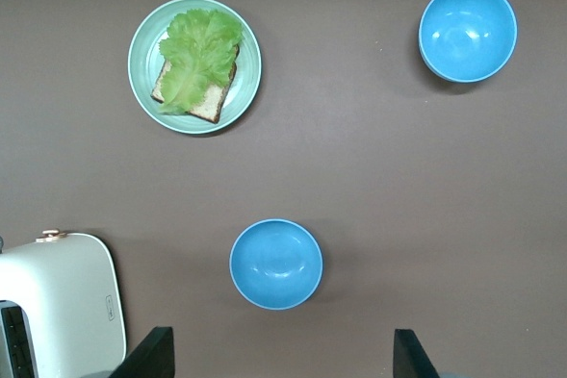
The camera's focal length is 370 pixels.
Input: The white toaster — how far ahead of the fingertips along the approach axis? Use cm. Round it.
Output: 28
Input: is the white toaster on the gripper's right side
Reply YES or NO.
Output: NO
